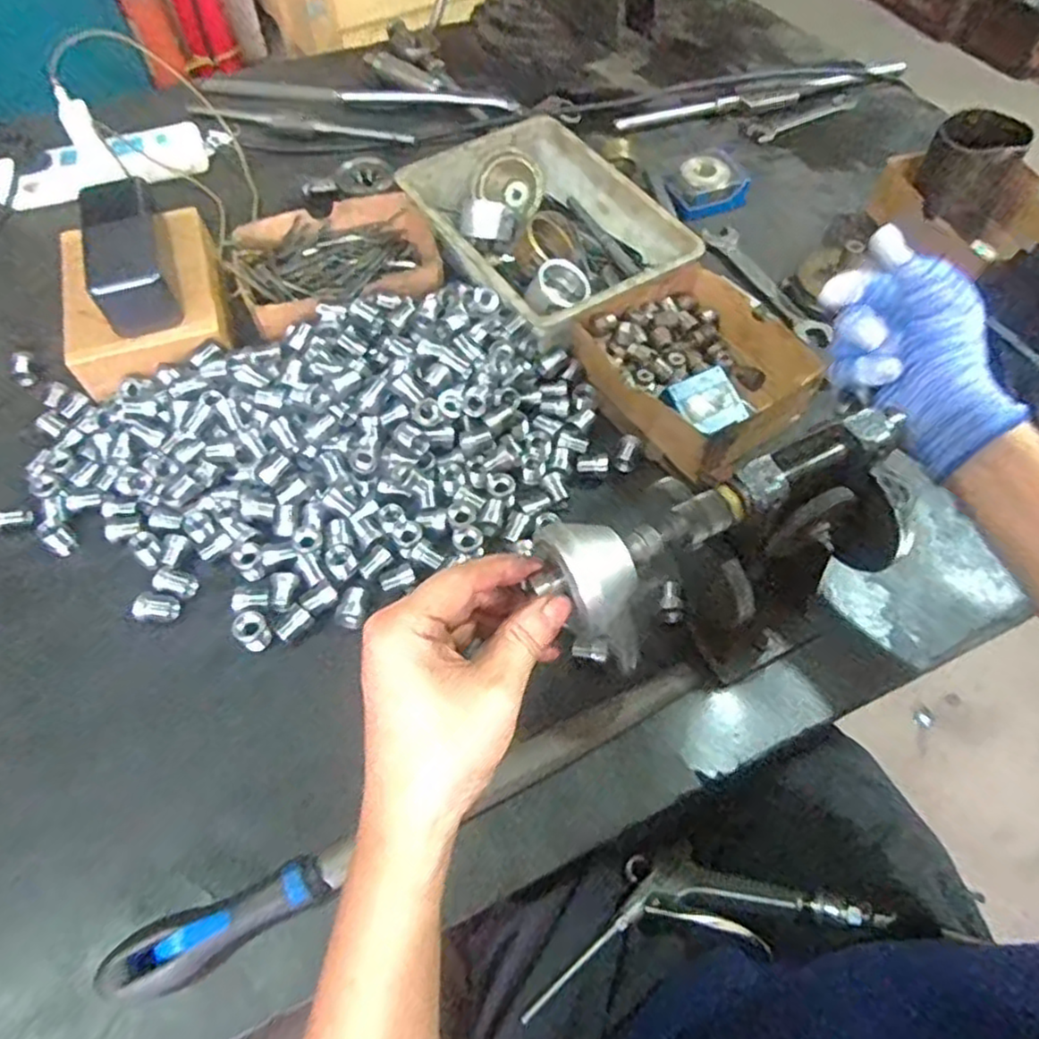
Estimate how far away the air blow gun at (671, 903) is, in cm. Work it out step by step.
Edge pixels: (520, 1015), (896, 914)
True span: about 27.4 cm
Apparent span = sqrt((896 - 520)^2 + (1015 - 914)^2) = 389 px
Focal length: about 710 px
Distance = focal length * true span / apparent span = 710 * 27.4 / 389 = 50.0 cm
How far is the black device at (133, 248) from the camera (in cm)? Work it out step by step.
Edge pixels: (102, 184), (144, 335)
True span: about 12.6 cm
Apparent span = sqrt((144 - 102)^2 + (335 - 184)^2) = 157 px
Distance = focal length * true span / apparent span = 710 * 12.6 / 157 = 57.0 cm
